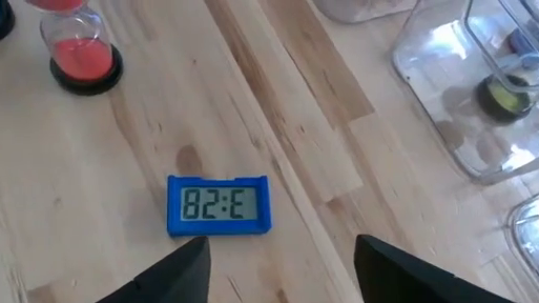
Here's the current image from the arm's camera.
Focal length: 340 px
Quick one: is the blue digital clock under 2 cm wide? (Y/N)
N
